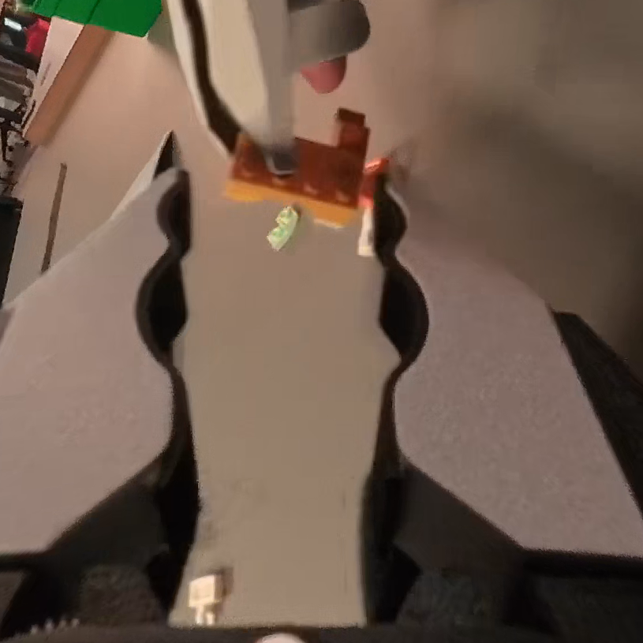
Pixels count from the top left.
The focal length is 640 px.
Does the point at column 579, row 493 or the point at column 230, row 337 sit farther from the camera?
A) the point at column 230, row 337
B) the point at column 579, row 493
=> A) the point at column 230, row 337
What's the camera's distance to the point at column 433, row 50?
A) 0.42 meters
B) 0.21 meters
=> B) 0.21 meters
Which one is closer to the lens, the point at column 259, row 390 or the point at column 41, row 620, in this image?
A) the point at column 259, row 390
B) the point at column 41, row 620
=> B) the point at column 41, row 620
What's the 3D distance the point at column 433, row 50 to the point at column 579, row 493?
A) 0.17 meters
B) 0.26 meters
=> A) 0.17 meters
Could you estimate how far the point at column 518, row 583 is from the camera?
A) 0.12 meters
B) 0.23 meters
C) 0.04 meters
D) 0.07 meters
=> D) 0.07 meters
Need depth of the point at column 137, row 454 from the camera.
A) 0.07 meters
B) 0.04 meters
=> A) 0.07 meters
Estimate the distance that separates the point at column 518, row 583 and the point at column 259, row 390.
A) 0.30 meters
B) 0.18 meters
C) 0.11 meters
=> B) 0.18 meters
